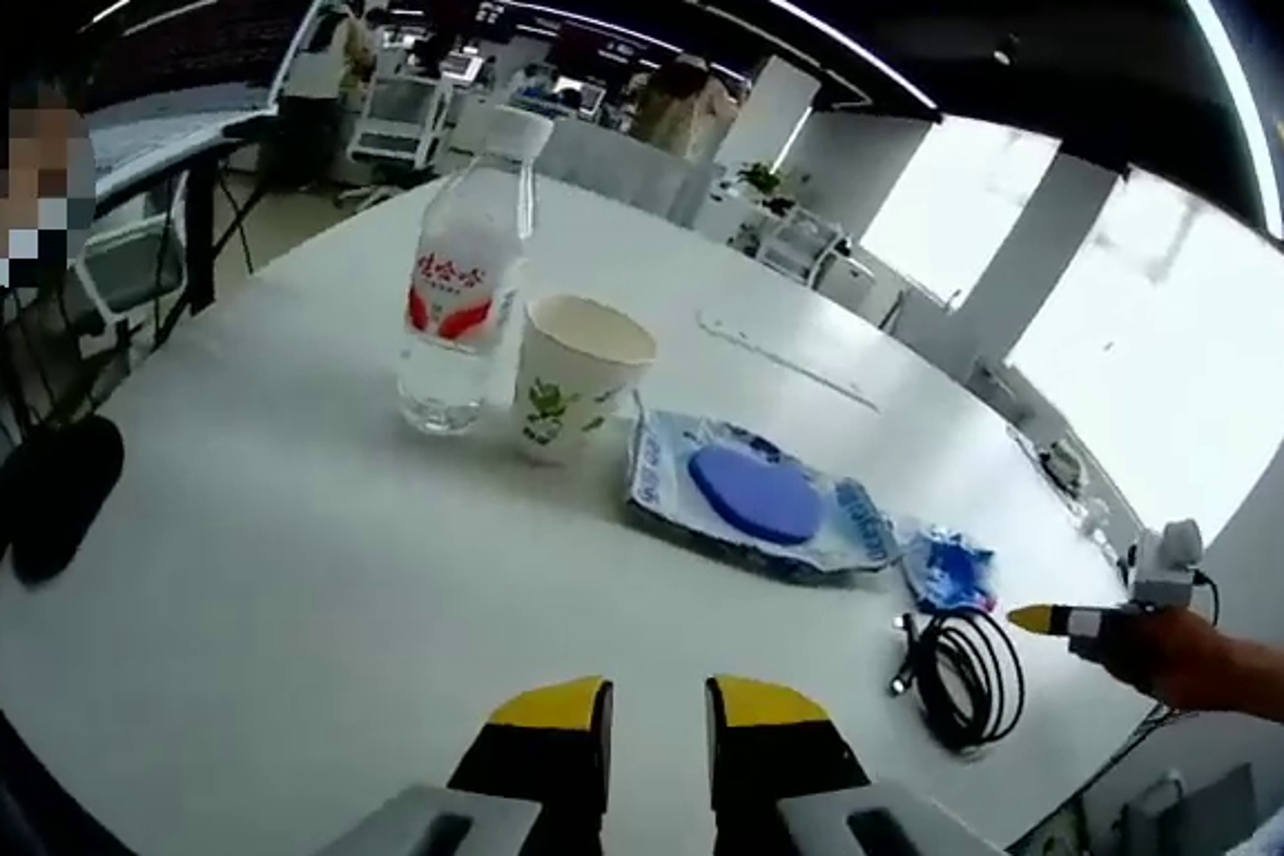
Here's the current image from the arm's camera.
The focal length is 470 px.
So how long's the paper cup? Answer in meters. about 0.092m
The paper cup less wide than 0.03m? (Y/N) N
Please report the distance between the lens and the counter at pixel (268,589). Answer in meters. about 0.142m
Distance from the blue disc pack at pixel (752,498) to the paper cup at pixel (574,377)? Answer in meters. about 0.148m
